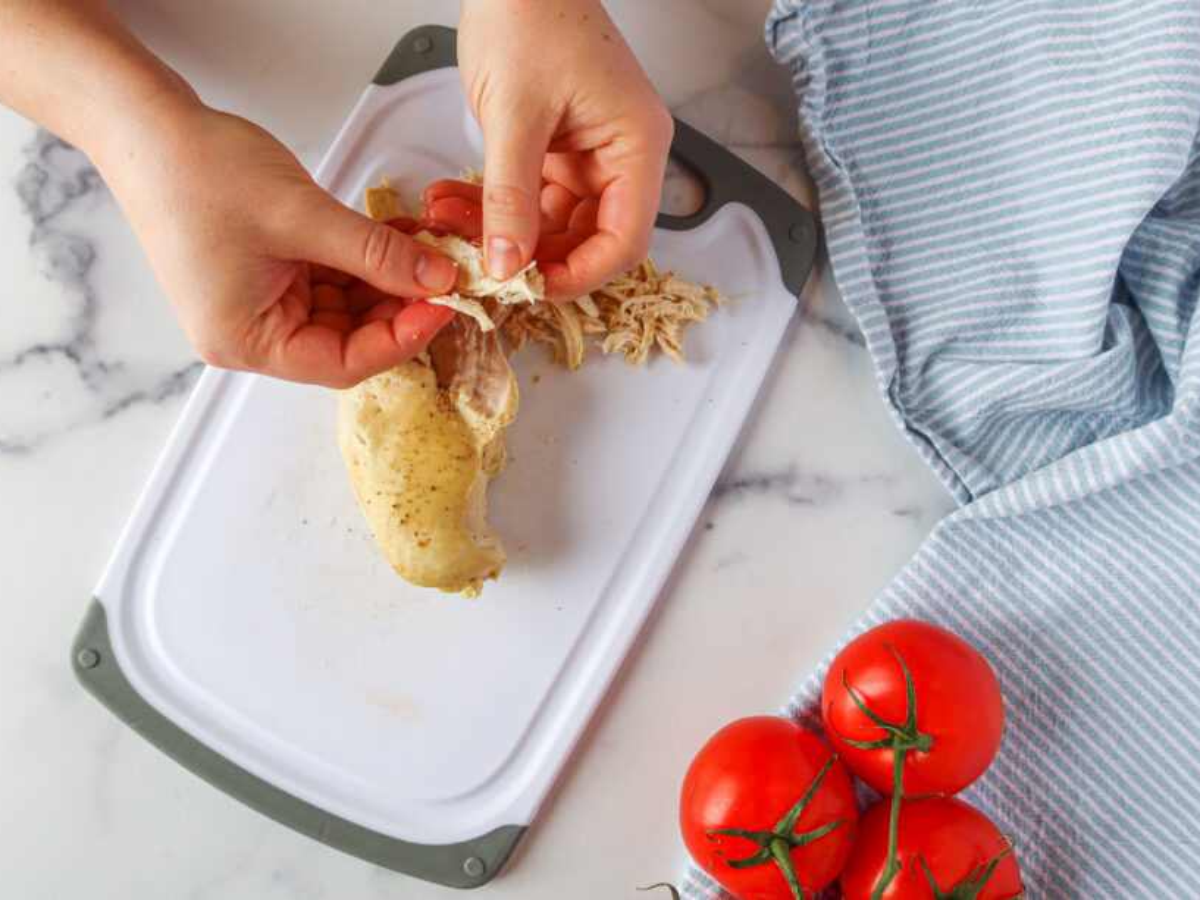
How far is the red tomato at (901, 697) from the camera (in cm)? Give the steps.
Edges: (820, 707), (1004, 707)
True span ≈ 7.2 cm
Span in pixels = 1004 - 820 = 184 px
Focal length ≈ 1640 px
Depth = focal length * true span / span in pixels = 1640 * 7.2 / 184 = 64.2 cm
